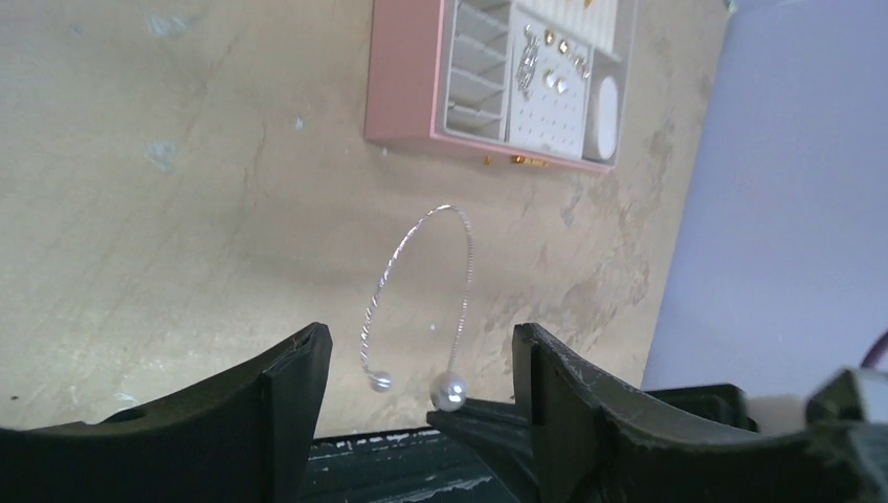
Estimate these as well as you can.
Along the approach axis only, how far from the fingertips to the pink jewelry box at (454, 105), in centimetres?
About 18.5 cm.
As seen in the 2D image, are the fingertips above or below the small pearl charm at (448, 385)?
In the 2D image, the fingertips are above the small pearl charm at (448, 385).
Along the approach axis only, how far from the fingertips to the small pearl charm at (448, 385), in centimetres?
About 0.6 cm.
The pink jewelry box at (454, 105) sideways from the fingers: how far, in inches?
Approximately 0.4 in to the right.
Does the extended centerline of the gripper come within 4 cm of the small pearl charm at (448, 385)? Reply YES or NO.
NO
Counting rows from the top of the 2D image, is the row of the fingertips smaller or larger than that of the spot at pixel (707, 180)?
The row number is larger for the fingertips.
